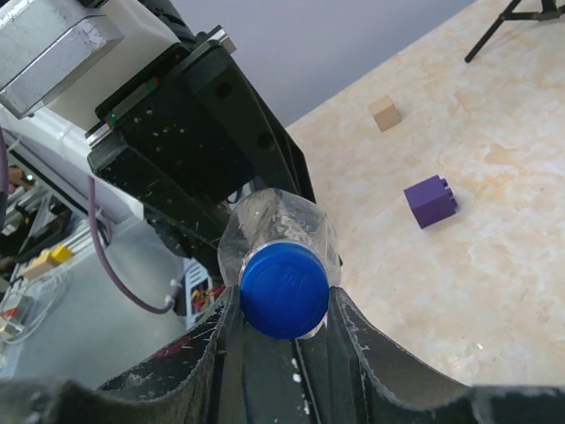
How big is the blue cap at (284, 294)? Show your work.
Physical span: about 3.1 cm
Opposite edges: (284, 242), (284, 338)
Span in pixels = 338 - 242 = 96 px
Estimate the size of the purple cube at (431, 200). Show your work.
Physical span: about 4.1 cm
Opposite edges: (412, 210), (451, 191)
Span in pixels = sqrt((451 - 412)^2 + (210 - 191)^2) = 43 px
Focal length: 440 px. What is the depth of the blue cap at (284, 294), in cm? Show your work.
Distance = focal length * physical span / span in pixels = 440 * 3.1 / 96 = 14.2 cm
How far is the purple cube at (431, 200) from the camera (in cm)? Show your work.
Distance = focal length * physical span / span in pixels = 440 * 4.1 / 43 = 42.0 cm
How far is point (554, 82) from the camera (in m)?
0.48
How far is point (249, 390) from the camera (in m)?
0.43
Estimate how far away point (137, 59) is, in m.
0.18
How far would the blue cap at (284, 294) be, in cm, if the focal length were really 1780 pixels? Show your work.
Distance = focal length * physical span / span in pixels = 1780 * 3.1 / 96 = 57.5 cm
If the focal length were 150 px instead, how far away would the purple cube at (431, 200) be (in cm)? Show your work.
Distance = focal length * physical span / span in pixels = 150 * 4.1 / 43 = 14.3 cm
